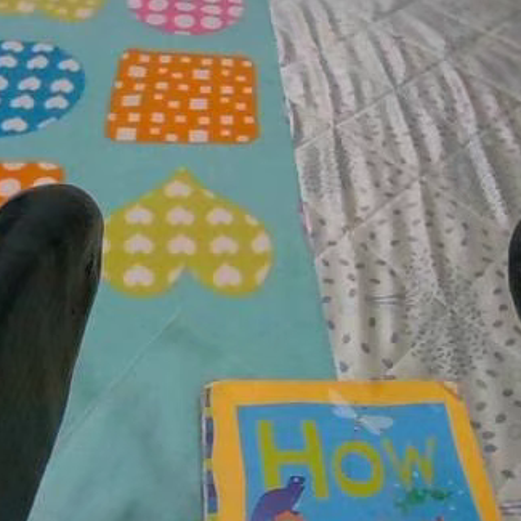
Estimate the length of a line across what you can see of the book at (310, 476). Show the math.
Physical span ≈ 15.9 cm
Opposite edges: (204, 476), (486, 476)
Span in pixels = 486 - 204 = 282 px
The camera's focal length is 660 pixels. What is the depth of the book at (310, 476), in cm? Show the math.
Distance = focal length · physical span / span in pixels = 660 · 15.9 / 282 = 37.2 cm
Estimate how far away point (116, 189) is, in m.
0.491
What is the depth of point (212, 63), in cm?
62.6
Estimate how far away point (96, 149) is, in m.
0.520
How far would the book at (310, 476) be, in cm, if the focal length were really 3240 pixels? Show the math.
Distance = focal length · physical span / span in pixels = 3240 · 15.9 / 282 = 182.7 cm
